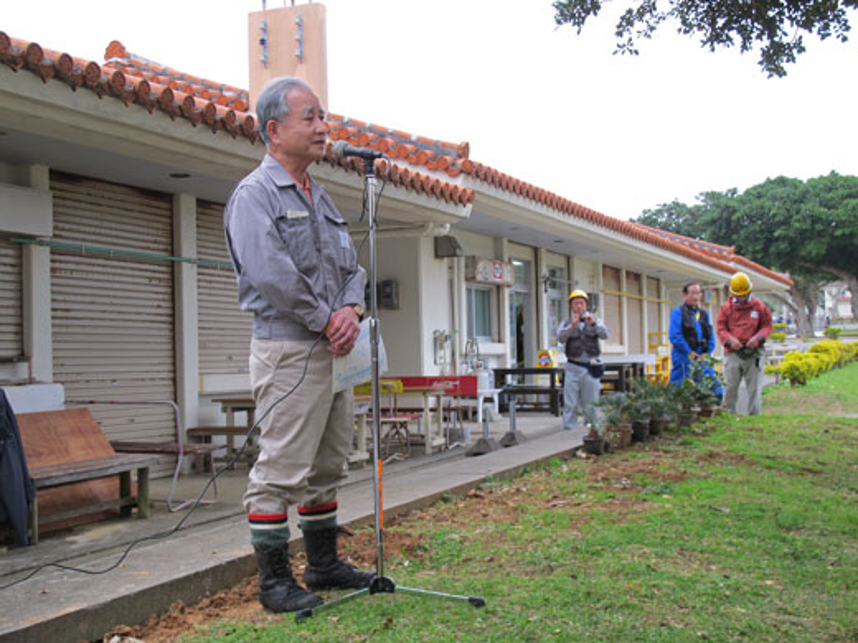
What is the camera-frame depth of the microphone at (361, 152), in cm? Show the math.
Edges: (333, 144), (383, 157)
True span parallel to the image plane ≈ 20.8 cm
Span in pixels = sqrt((383 - 333)^2 + (157 - 144)^2) = 52 px
Focal length ≈ 880 px
Distance = focal length * true span / span in pixels = 880 * 20.8 / 52 = 352.0 cm
